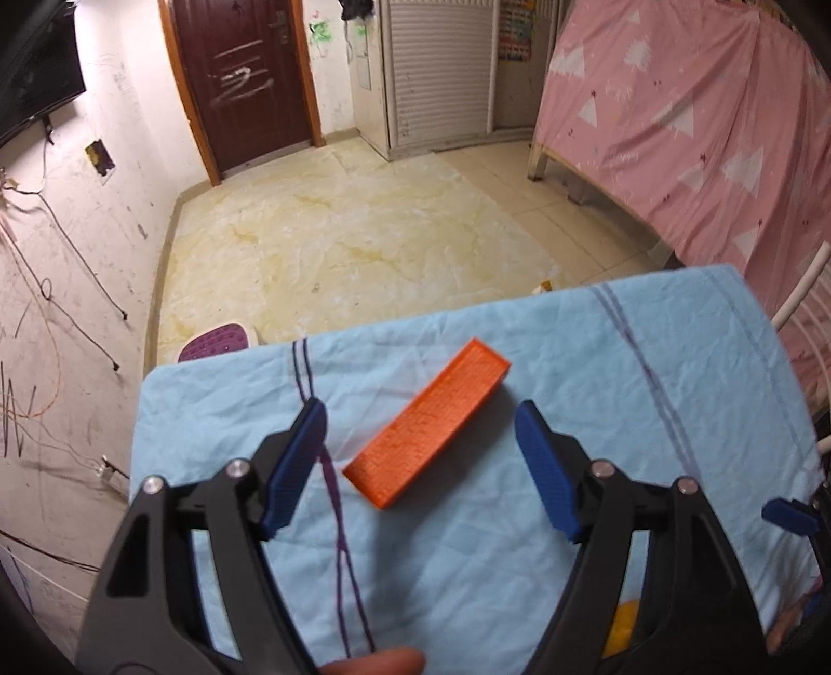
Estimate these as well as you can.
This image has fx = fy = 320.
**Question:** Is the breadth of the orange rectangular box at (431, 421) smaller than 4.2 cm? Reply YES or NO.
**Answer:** YES.

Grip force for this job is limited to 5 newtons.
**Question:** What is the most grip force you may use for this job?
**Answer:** 5 newtons

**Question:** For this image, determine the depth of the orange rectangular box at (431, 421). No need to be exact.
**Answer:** Approx. 13 cm.

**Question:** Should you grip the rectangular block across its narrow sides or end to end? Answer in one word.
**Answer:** Across

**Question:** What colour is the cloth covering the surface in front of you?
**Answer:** The cloth is light blue.

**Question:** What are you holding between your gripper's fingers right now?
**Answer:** I'm not holding anything; my gripper's fingers are open.

